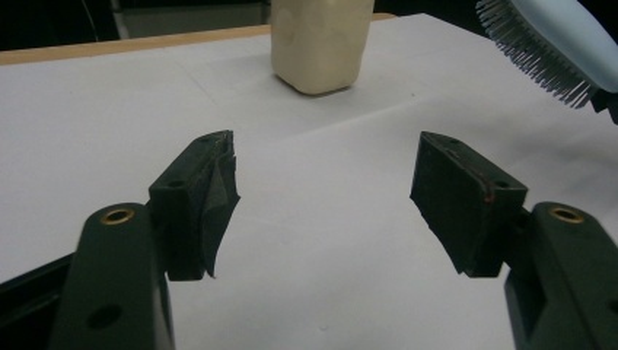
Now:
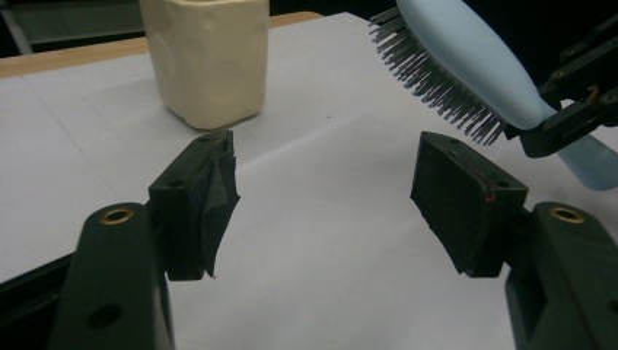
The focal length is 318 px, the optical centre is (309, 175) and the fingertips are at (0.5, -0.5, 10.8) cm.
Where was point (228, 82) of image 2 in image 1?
[335, 52]
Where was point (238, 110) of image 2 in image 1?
[338, 79]
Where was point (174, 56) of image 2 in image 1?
[296, 25]
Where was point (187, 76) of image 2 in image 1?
[304, 44]
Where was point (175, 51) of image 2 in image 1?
[298, 21]
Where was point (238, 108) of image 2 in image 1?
[338, 78]
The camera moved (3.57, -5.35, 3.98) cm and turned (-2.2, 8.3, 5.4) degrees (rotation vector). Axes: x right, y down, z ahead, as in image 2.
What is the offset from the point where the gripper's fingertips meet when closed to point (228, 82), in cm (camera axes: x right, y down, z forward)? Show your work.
Same point in image 1: (335, 52)
Lens distortion: small
With the camera's turn undone = (335, 52) rotated by (2.2, -8.3, -5.4) degrees = (276, 38)
Shift in x = 276 - 228 = 48 px
Pixels from centre = 276 - 309 = -33 px
Depth = (focal length × move right - pixels from centre × move ahead) / shift = (318 × 3.57 - (-33) × 3.98) / 48 = (1135.26 - (-131.34)) / 48 = 1266.6 / 48 = 26.4 cm
Right of the camera = (x - centre x) × depth / focal length = (228 - 309) × 26.4 / 318 = -6.7 cm
Down from the camera = (y - centre y) × depth / focal length = (82 - 175) × 26.4 / 318 = -7.7 cm
Offset = (right, down, depth) - fingertips = (-6.7, -7.7, 26.4) - (0.5, -0.5, 10.8) = (-7.2, -7.2, 15.6) cm
Between the fingers? no
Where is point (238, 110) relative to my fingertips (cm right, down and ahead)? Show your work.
Same point in image 1: (338, 79)
Lens distortion: small
With the camera's turn undone = (338, 79) rotated by (2.2, -8.3, -5.4) degrees = (282, 65)
Shift in y = 65 - 110 = -45 px
Pixels from centre = 65 - 175 = -110 px
Depth = (focal length × move down - pixels from centre × move ahead) / shift = (318 × (-5.35) - (-110) × 3.98) / (-45) = (-1701.3 - (-437.8)) / (-45) = -1263.5 / (-45) = 28.1 cm
Right of the camera = (x - centre x) × depth / focal length = (238 - 309) × 28.1 / 318 = -6.3 cm
Down from the camera = (y - centre y) × depth / focal length = (110 - 175) × 28.1 / 318 = -5.7 cm
Offset = (right, down, depth) - fingertips = (-6.3, -5.7, 28.1) - (0.5, -0.5, 10.8) = (-6.8, -5.2, 17.3) cm
Between the fingers? no
